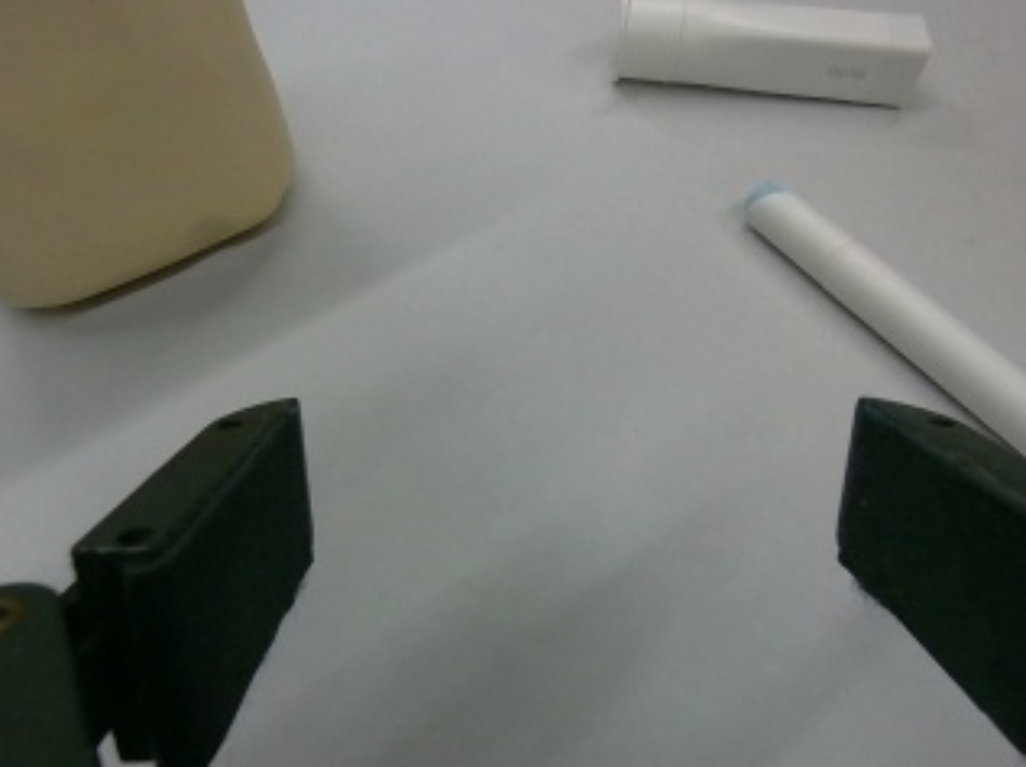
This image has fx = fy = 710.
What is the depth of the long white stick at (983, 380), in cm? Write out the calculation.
Actual size ≈ 1.3 cm
Opposite edges: (961, 407), (1003, 357)
Size in pixels = √((1003 − 961)² + (407 − 357)²) = 65 px
Depth = focal length × actual size / size in pixels = 710 × 1.3 / 65 = 14.2 cm
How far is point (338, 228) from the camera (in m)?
0.190
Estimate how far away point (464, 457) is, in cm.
15.0
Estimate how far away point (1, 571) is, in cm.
13.7
